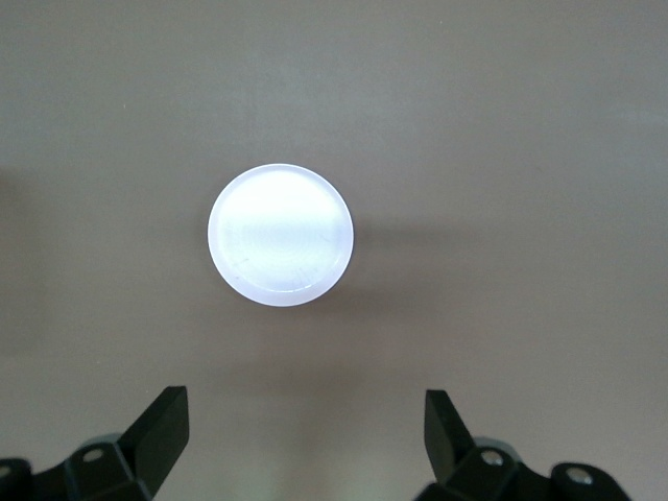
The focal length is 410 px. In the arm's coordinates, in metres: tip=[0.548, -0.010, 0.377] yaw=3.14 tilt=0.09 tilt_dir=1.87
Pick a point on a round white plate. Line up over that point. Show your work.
Round white plate: at (279, 221)
Where the gripper would land: (317, 242)
Gap right in the image ≈ -0.049 m
Gap up in the image ≈ 0.028 m
Image right, in the arm's axes = (cos(yaw), sin(yaw)) = (cos(3.14), sin(3.14)) = (-1.000, 0.002)
Image up, in the arm's axes = (-sin(yaw), cos(yaw)) = (-0.002, -1.000)
Move = gap right * image right + gap up * image up = -0.049 * (-1.000, 0.002) + 0.028 * (-0.002, -1.000) = (0.049, -0.028) m
Goal = tip + move = (0.548, -0.010) + (0.049, -0.028) = (0.597, -0.038) m
Distance to move = sqrt(0.049^2 + (-0.028)^2) = 0.056 m
Already lined up (within 0.02 m)? 0.056 >= 0.02, so no
